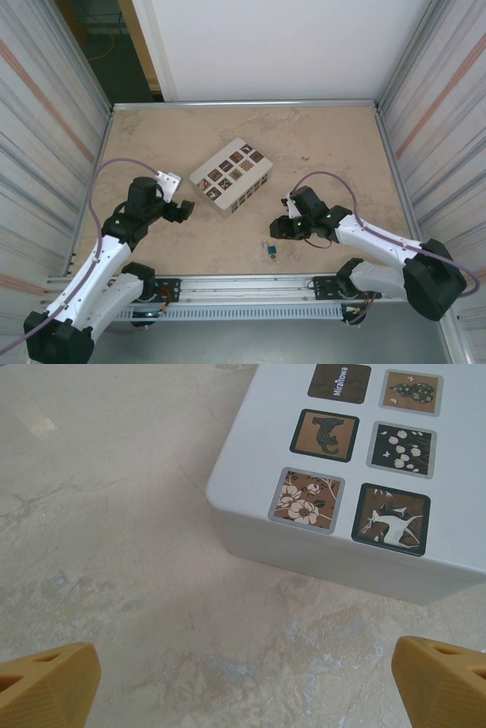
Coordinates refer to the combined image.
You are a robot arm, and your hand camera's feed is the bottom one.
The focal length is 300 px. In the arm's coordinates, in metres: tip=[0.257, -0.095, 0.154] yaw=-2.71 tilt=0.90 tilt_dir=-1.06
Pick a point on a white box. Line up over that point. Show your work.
White box: at (258, 470)
Going straight down, the gripper lands at: (260, 669)
Gap right in the picture ≈ 0.005 m
Gap up in the picture ≈ 0.113 m
Picture right, in the arm's axes = (cos(yaw), sin(yaw)) = (cos(-2.71), sin(-2.71)) = (-0.908, -0.418)
Picture up, in the arm's axes = (-sin(yaw), cos(yaw)) = (0.418, -0.908)
Move = gap right × picture right + gap up × picture up = 0.005 × (-0.908, -0.418) + 0.113 × (0.418, -0.908) = (0.043, -0.105) m
New position = tip + move = (0.257, -0.095) + (0.043, -0.105) = (0.300, -0.200) m
Length of the move = √(0.043² + (-0.105)²) = 0.113 m
Lined up already (within 0.02 m)? 0.113 ≥ 0.02, so no
